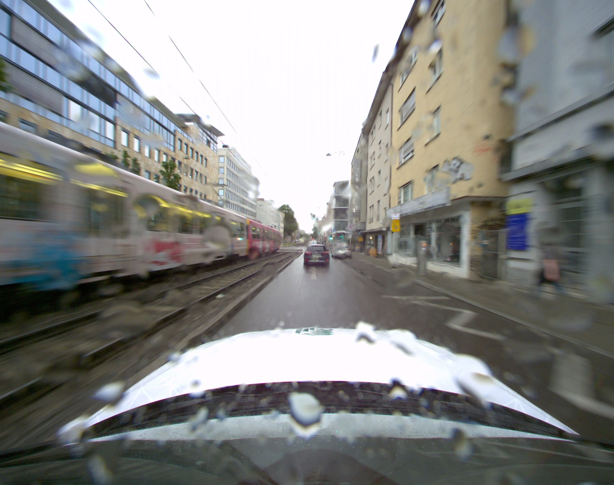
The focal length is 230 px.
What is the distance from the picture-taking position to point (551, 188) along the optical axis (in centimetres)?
647

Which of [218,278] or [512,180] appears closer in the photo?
[512,180]

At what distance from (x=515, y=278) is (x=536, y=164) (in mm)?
3255

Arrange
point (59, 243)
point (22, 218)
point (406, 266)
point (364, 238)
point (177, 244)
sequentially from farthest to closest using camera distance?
point (364, 238) > point (406, 266) > point (177, 244) > point (59, 243) > point (22, 218)

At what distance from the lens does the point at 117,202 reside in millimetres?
6019

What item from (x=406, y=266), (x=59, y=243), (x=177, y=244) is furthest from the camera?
(x=406, y=266)

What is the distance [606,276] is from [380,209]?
58.9ft

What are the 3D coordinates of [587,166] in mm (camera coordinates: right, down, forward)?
(6306, -1682, 5238)

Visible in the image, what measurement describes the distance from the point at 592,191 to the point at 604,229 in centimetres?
85

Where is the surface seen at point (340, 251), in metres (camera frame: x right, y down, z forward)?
(2.98, 1.09, 23.56)

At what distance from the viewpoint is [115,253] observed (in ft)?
20.0

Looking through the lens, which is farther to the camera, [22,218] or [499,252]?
[499,252]

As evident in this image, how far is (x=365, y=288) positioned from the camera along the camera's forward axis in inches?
309

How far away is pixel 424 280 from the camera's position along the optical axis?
8825mm

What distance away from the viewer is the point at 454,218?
11315mm

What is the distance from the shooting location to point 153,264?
7.63 metres

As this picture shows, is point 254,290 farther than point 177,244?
No

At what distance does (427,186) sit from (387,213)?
4622 millimetres

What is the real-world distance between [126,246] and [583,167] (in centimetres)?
1174

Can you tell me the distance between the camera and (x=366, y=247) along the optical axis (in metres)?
29.6

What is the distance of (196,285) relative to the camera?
8.21m

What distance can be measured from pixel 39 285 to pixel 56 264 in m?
0.50

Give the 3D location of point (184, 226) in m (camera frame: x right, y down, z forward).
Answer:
(-5.11, -0.59, 9.27)
